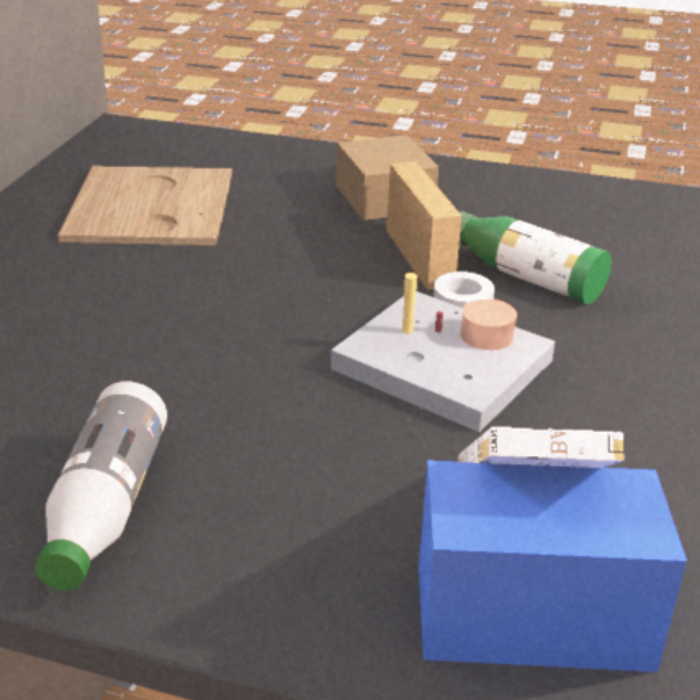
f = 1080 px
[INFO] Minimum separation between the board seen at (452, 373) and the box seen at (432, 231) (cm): 3.6
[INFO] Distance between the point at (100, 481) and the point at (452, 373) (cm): 29.8
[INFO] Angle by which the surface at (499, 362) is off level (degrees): 0
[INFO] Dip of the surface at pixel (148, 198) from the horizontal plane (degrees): 5
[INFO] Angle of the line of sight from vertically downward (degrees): 57
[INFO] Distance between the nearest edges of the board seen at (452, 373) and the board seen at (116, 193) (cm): 21.6
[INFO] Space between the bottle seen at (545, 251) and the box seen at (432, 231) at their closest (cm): 1.5
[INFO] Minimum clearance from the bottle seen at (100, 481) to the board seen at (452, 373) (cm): 15.6
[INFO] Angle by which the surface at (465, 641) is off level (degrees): 90
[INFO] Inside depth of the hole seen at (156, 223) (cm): 0.7
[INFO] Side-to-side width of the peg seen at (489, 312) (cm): 4.3
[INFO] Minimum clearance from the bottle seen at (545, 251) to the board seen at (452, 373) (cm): 8.5
